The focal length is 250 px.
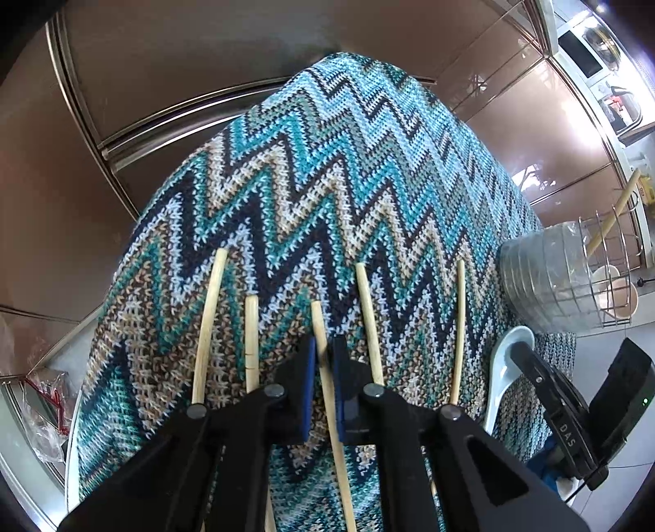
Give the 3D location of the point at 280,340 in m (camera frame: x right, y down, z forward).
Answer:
(-0.021, 0.031, 0.116)

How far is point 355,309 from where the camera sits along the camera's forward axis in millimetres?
134

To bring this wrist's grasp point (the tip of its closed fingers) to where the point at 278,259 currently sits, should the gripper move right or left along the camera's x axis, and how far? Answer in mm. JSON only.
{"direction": "left", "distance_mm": 23}

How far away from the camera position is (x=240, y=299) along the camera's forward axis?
0.11 meters

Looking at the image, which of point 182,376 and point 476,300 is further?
point 476,300

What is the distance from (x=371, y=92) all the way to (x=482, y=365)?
0.27 metres

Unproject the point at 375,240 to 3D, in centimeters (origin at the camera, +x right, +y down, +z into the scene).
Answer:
(3.1, -2.1, 14.9)

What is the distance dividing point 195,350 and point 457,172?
260 mm

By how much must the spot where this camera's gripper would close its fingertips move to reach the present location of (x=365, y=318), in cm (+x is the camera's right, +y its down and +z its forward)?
(2.2, -1.2, 0.3)

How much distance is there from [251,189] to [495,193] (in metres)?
0.27

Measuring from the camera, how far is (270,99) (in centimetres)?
15.3

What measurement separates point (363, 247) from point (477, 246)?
12.3cm

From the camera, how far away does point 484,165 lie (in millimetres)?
244

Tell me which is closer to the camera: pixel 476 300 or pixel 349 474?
pixel 349 474

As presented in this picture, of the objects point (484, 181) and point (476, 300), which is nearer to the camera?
point (476, 300)

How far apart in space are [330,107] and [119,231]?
0.977 ft

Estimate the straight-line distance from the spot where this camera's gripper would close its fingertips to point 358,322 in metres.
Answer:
0.02

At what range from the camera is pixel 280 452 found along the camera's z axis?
101 millimetres

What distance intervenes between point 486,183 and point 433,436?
280mm

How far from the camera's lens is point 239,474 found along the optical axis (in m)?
0.04

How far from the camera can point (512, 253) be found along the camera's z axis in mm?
183

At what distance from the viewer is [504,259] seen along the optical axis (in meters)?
0.19

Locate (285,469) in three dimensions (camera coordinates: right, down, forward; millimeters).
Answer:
(-20, 100, 99)

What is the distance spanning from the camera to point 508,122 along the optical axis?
2.127 feet

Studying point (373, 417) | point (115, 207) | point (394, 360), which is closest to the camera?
point (373, 417)

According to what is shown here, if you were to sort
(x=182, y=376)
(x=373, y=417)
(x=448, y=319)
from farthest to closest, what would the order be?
(x=448, y=319), (x=182, y=376), (x=373, y=417)

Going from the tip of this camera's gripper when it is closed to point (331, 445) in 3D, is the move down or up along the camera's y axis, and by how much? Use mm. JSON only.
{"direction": "down", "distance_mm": 55}
